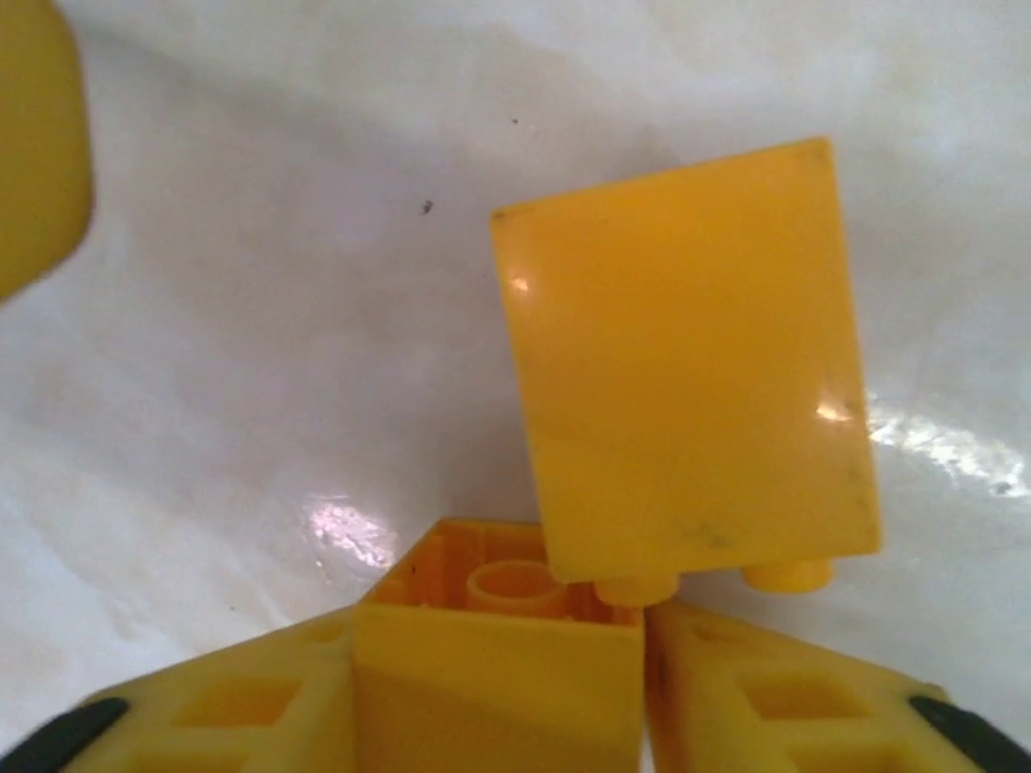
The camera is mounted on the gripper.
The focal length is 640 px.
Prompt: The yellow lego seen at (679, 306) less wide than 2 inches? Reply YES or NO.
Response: YES.

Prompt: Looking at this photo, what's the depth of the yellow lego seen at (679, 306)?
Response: Around 6.0 centimeters.

